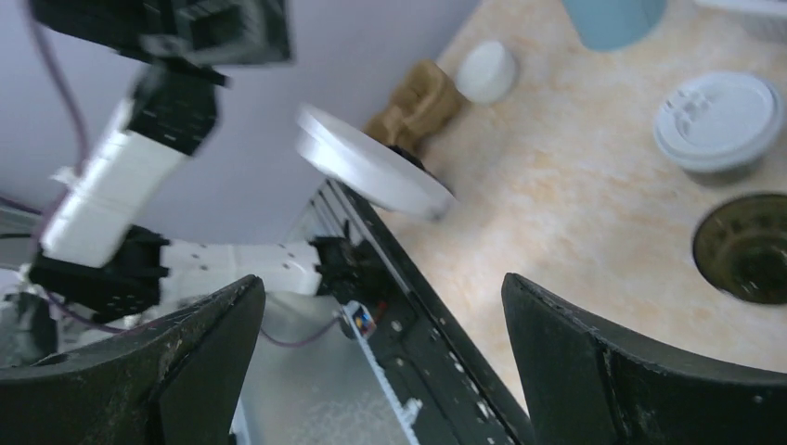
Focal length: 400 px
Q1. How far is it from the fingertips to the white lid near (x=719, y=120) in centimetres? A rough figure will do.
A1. About 35 centimeters.

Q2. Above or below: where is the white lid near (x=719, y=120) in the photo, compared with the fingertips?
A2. Above.

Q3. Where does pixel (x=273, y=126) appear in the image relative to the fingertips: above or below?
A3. Above.

